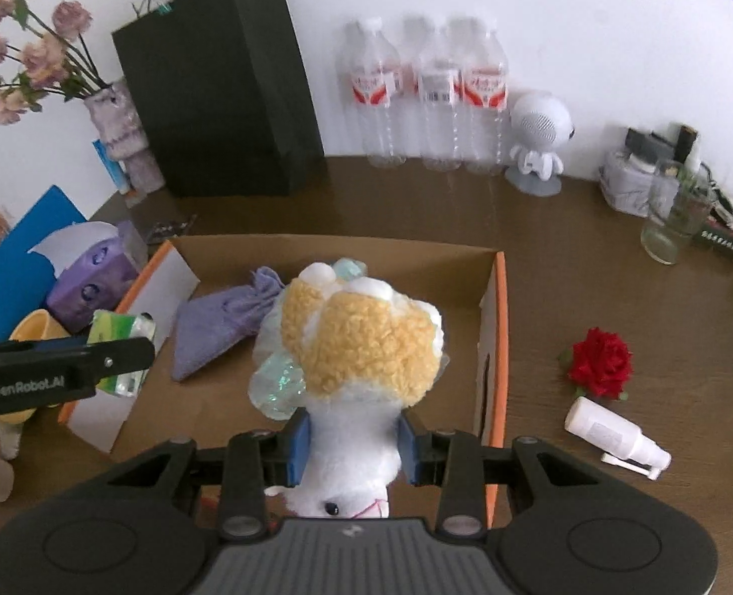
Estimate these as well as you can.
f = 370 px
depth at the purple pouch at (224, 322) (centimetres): 31.8
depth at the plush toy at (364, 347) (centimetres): 12.4
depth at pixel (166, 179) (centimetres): 55.6
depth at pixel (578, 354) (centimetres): 26.6
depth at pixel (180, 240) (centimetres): 35.8
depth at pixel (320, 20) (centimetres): 41.2
